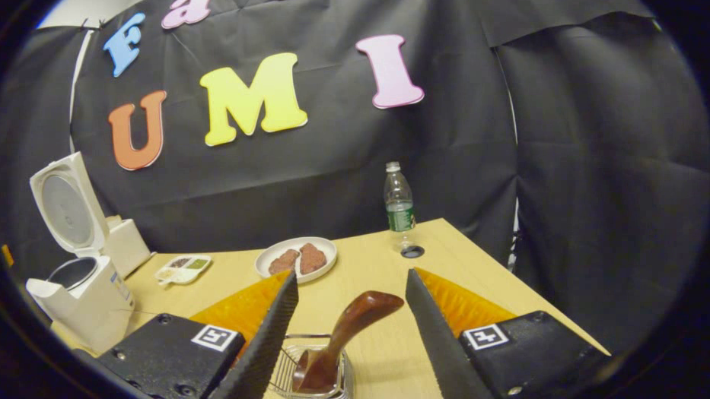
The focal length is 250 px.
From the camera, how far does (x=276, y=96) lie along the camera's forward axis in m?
0.70

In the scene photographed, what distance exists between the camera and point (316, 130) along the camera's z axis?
2.389ft

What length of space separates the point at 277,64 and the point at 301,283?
749 millimetres

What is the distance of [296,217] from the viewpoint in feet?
2.57

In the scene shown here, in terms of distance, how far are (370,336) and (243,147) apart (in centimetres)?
69.1

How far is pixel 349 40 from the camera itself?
662 millimetres

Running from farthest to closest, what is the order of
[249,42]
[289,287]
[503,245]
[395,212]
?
[503,245] > [249,42] > [395,212] > [289,287]

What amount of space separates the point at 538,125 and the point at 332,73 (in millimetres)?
732

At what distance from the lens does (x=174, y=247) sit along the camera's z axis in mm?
709

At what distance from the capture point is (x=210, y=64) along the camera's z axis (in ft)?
2.00

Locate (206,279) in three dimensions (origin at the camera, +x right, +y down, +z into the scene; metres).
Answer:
(-0.377, 0.244, 0.515)

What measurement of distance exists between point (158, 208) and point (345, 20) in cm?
102.0

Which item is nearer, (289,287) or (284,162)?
(289,287)

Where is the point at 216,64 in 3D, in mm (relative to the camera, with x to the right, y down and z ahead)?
(-482, -519, 618)

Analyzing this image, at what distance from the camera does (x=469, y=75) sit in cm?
70.2

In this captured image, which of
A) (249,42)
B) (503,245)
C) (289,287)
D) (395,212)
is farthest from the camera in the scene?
(503,245)

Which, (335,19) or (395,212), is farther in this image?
(335,19)

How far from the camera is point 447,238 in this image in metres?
0.58

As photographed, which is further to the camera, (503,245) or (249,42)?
(503,245)

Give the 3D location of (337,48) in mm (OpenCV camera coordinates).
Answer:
(-56, -570, 668)

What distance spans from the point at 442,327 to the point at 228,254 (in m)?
0.72

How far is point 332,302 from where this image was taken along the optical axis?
0.42 metres

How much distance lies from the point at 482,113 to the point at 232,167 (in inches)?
35.11
